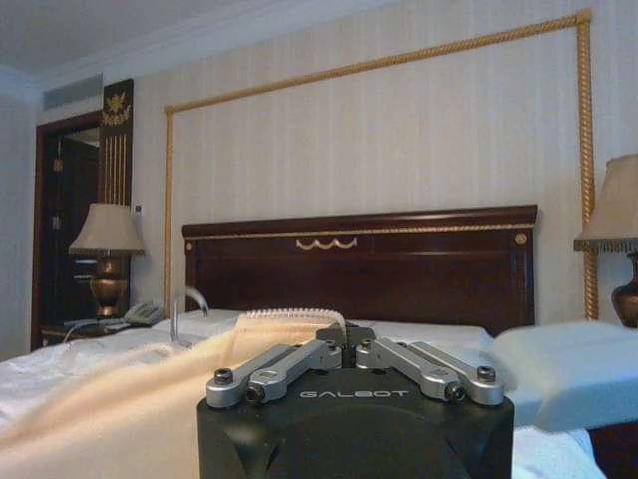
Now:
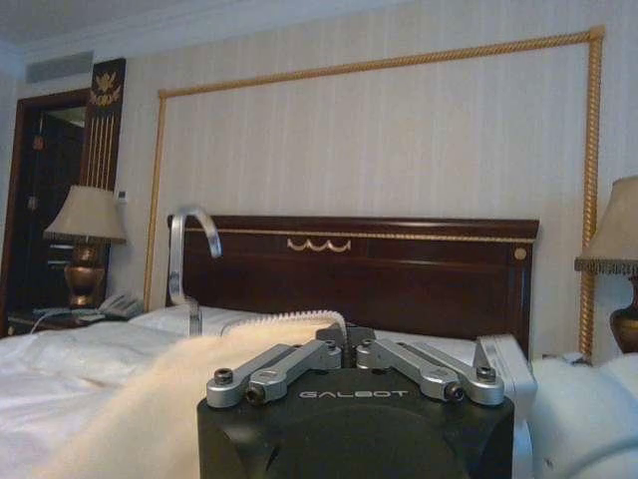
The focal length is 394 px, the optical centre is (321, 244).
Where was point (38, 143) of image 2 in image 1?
[57, 165]
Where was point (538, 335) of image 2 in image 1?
[545, 317]
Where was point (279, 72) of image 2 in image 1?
[278, 80]
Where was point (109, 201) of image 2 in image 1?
[126, 215]
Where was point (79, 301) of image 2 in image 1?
[105, 312]
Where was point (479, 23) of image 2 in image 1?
[467, 16]
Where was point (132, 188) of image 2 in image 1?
[147, 201]
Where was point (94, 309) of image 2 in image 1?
[119, 319]
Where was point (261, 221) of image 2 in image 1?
[270, 224]
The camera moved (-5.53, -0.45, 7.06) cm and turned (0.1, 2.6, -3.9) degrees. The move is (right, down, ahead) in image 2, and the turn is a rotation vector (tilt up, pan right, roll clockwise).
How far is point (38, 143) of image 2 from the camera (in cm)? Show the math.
In image 1: (57, 165)
Lens distortion: small
Corrected for the turn = (57, 165) rotated by (-0.1, -2.6, 3.9) degrees = (37, 144)
Disparity in x = 37 - 38 = -1 px, too small to triangulate
Estimated depth ~ 317.1 cm
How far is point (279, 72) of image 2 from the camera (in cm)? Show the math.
In image 1: (278, 80)
Lens distortion: small
Corrected for the turn = (278, 80) rotated by (-0.1, -2.6, 3.9) degrees = (271, 77)
Disparity in x = 271 - 279 = -8 px, too small to triangulate
Estimated depth ~ 219.6 cm
